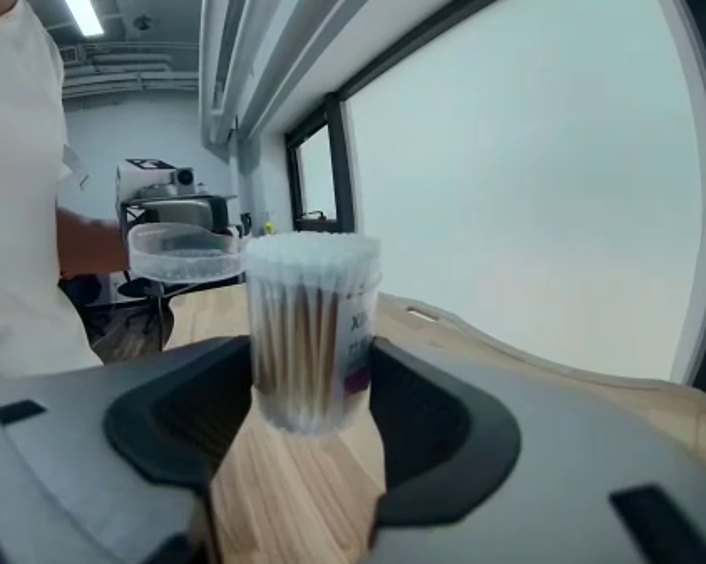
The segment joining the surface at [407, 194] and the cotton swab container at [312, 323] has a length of 1.197 meters.
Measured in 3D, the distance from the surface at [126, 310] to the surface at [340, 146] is 2.904 meters.
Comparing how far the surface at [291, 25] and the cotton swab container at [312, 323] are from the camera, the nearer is the cotton swab container at [312, 323].
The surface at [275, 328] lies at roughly 0.084 meters from the camera.
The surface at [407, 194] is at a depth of 1.163 meters.
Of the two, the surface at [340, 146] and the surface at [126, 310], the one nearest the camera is the surface at [340, 146].
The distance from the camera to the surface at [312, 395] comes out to 0.091 meters.
